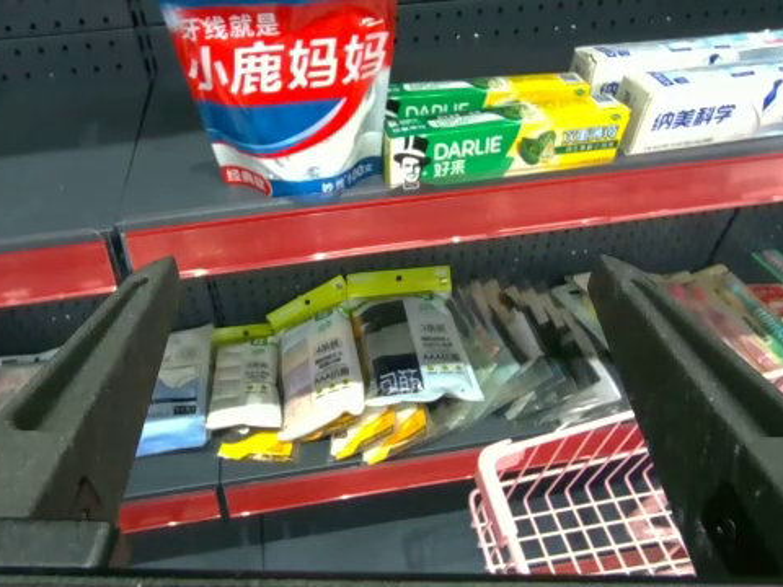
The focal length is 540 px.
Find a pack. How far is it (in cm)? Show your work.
Pixel: (286, 62)
Edge pixels: (194, 97), (385, 97)
Apparent size = 385 - 194 = 191 px
Actual size: about 13.2 cm
Distance = focal length * actual size / apparent size = 540 * 13.2 / 191 = 37.3 cm
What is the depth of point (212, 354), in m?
0.815
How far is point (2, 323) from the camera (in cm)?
79.6
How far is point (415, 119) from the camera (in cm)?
40.4
